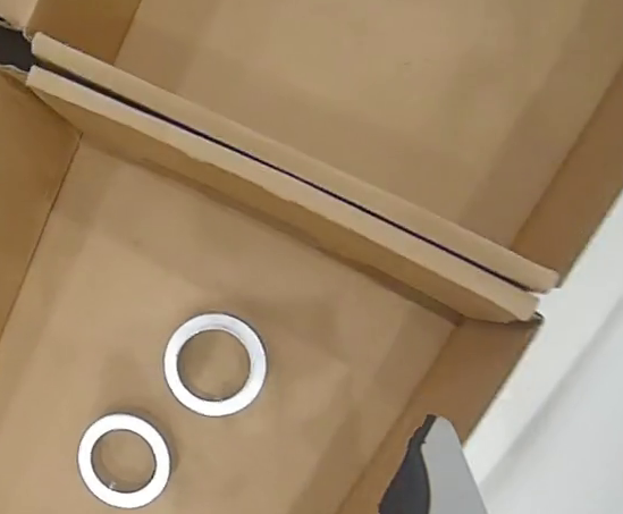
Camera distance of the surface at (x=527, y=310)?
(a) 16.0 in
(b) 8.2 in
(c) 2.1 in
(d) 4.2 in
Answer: (b) 8.2 in
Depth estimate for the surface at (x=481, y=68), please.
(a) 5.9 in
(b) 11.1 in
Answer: (b) 11.1 in
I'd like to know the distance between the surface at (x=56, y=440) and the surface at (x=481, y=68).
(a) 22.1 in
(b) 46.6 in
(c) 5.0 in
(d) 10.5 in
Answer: (d) 10.5 in
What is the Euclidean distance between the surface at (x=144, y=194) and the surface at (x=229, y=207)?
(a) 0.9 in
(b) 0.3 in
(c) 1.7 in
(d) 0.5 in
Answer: (c) 1.7 in
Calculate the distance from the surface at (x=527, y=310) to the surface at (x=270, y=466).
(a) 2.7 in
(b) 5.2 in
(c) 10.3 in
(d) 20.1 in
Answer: (b) 5.2 in
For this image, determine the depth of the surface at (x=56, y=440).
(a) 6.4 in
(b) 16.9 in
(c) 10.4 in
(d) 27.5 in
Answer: (c) 10.4 in
